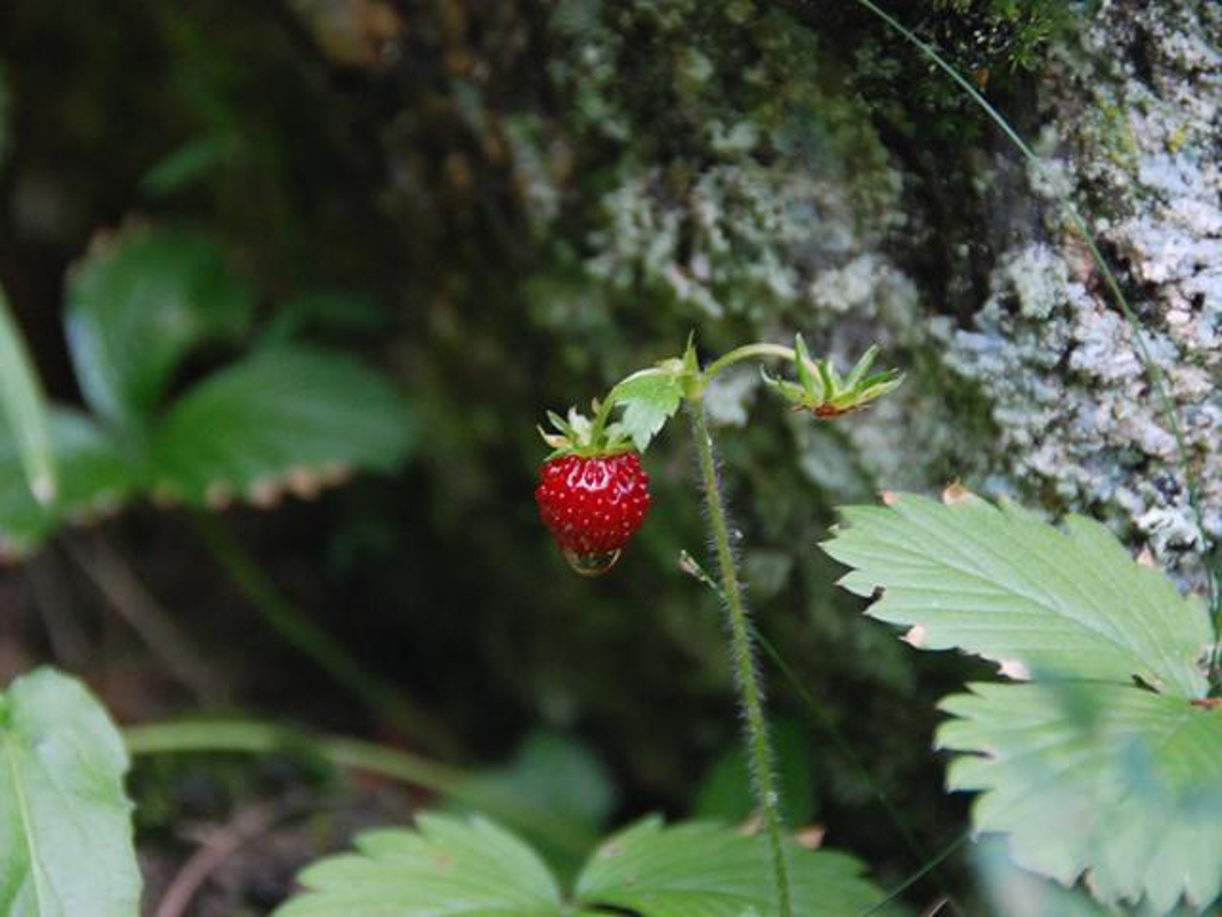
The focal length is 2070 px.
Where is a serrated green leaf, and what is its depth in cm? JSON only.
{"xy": [1024, 591], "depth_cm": 20.1}
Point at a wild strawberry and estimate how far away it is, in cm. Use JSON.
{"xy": [592, 507], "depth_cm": 19.6}
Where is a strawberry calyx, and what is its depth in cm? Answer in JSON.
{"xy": [585, 436], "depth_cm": 19.7}
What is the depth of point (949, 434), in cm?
22.9
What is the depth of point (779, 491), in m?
0.25
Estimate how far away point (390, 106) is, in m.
0.28
